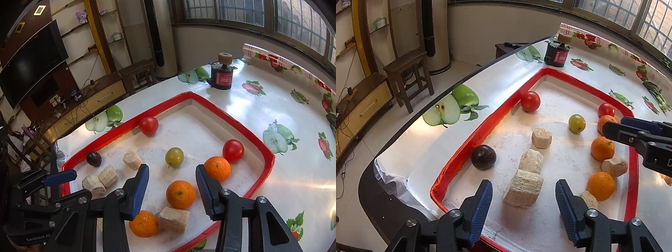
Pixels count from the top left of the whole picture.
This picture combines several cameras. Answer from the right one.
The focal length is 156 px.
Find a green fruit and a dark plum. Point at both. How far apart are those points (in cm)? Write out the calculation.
Green fruit: at (577, 123), depth ≈ 21.5 cm
Dark plum: at (484, 157), depth ≈ 15.9 cm
Offset in the image plane ≈ 12.7 cm
Depth offset = 21.5 - 15.9 = 5.6 cm
Straight-line distance = sqrt(offset in the image plane^2 + depth offset^2) = sqrt(12.7^2 + 5.6^2) = 13.9 cm
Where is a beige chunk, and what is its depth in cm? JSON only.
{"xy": [522, 191], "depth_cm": 13.3}
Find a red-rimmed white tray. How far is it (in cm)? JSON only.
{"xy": [491, 126], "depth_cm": 18.9}
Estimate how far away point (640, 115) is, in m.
0.313
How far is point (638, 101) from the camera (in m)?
0.360
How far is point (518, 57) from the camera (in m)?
0.329
